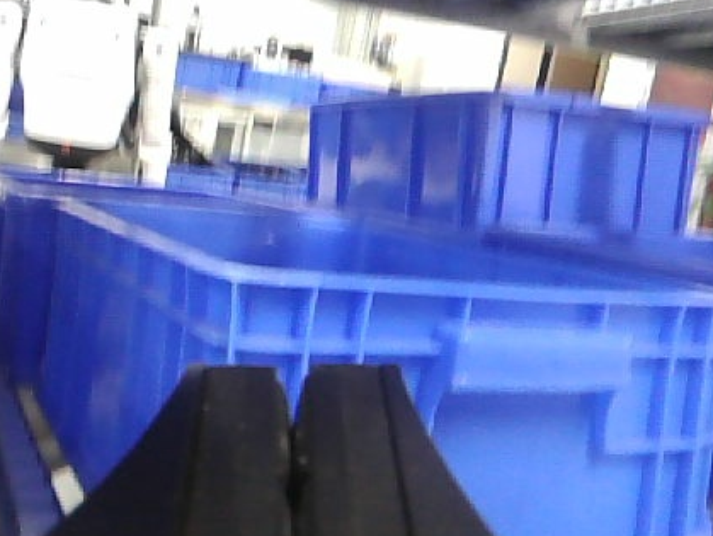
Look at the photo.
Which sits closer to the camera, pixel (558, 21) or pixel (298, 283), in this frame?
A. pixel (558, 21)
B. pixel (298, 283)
B
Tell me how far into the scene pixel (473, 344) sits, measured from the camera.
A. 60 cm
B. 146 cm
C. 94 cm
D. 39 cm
D
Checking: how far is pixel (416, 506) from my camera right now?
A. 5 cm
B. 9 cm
B
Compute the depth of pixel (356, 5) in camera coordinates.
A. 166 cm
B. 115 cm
B
